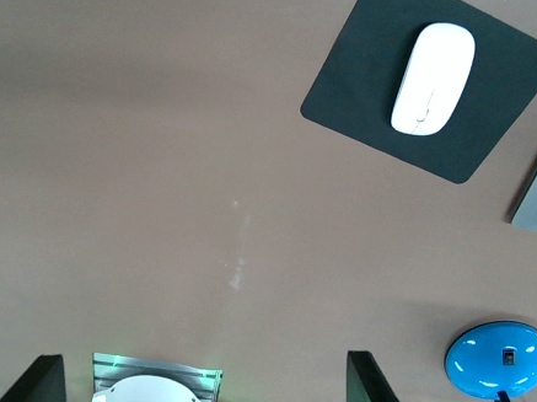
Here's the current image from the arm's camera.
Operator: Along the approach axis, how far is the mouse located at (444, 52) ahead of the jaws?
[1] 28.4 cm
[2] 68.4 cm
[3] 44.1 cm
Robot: [1] 28.4 cm
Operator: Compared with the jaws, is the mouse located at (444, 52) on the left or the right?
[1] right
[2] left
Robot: [1] right
